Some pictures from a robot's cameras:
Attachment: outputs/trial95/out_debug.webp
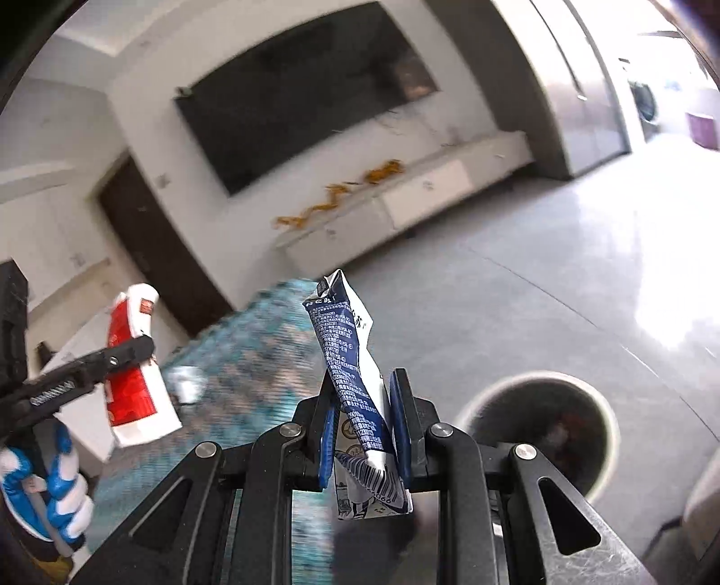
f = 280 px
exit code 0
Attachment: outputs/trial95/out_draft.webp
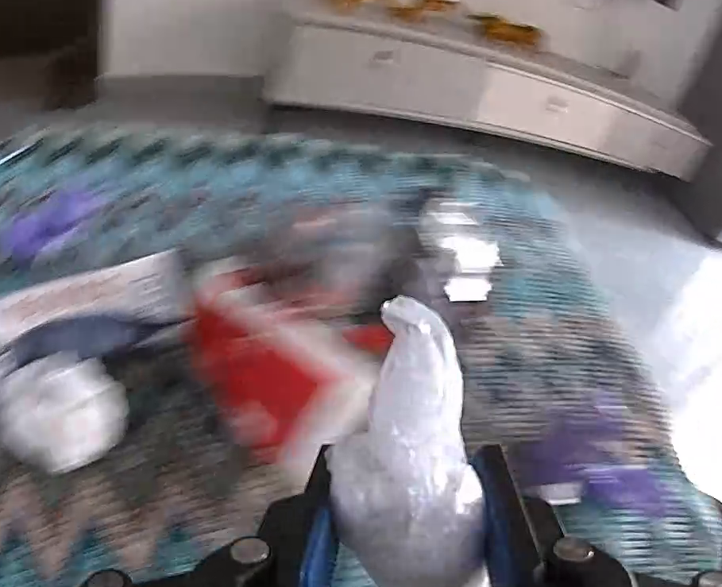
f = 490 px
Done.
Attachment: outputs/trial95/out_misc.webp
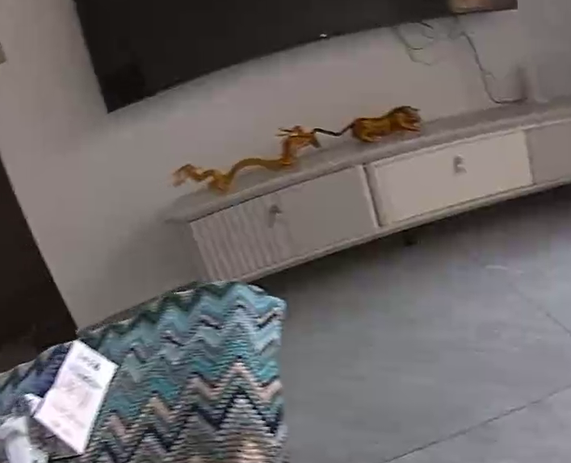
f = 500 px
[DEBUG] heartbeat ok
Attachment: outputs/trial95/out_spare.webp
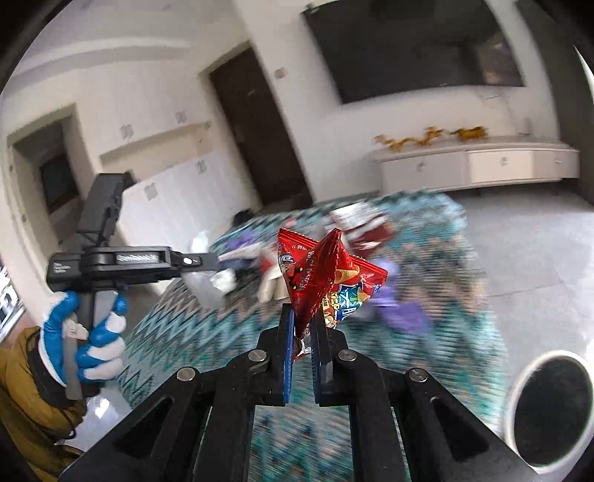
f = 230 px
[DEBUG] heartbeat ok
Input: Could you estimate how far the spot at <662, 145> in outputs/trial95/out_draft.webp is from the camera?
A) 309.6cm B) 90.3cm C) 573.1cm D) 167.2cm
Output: D
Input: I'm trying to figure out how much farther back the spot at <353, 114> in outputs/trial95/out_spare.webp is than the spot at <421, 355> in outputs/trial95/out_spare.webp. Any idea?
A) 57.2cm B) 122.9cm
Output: B
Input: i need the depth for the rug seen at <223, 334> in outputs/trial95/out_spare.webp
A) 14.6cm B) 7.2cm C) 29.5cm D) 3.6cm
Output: C
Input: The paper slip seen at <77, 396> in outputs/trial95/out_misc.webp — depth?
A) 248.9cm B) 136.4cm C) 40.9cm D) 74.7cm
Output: C
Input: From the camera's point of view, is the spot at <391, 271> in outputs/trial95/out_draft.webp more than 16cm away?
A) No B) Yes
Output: B
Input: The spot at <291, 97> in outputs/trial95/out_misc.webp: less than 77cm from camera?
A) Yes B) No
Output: B
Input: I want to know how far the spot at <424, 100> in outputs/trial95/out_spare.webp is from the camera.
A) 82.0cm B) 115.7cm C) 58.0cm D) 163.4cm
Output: B
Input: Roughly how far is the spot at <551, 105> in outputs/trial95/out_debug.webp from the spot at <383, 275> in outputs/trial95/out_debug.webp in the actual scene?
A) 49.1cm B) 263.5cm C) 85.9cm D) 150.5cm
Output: D
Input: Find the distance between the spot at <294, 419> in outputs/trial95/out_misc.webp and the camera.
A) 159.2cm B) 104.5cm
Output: B
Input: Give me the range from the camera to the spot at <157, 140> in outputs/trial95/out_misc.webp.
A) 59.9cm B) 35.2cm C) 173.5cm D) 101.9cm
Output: C
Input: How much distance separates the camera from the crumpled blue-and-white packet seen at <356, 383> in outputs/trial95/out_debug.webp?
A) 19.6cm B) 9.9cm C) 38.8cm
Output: B
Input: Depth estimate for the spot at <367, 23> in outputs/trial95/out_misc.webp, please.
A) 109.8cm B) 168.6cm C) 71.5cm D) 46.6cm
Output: B
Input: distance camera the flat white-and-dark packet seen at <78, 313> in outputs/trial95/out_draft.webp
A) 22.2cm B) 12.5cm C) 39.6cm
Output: A
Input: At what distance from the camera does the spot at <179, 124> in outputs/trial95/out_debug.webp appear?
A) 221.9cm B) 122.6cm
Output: B
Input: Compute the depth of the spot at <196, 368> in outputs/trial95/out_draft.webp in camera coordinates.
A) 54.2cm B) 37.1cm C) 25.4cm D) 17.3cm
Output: C
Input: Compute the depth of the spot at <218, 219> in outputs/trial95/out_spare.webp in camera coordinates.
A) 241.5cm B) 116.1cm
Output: A
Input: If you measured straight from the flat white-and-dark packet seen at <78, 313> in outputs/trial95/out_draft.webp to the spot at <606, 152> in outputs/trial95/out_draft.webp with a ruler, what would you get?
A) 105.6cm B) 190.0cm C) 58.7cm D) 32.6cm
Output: B
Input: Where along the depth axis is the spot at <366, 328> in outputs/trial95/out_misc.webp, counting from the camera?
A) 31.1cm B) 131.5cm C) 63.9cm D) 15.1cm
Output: B
